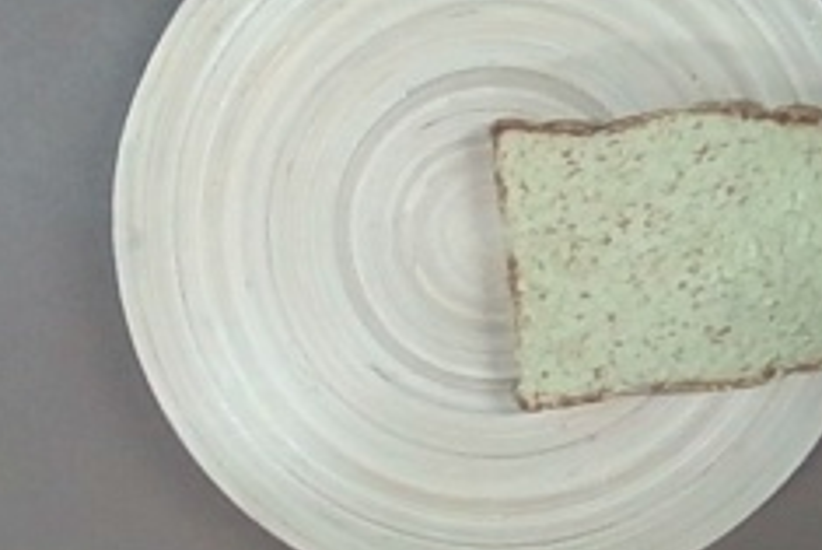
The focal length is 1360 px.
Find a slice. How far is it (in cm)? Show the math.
Location: (694, 246)
Endpoints: (680, 110), (709, 385)
Size in the image = √((709 − 680)² + (385 − 110)²) = 277 px
True size ≈ 10.7 cm
Distance = focal length × true size ÷ size in the image = 1360 × 10.7 ÷ 277 = 52.5 cm
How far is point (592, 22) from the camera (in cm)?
53.3
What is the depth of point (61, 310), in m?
0.592
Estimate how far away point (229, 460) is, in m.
0.568
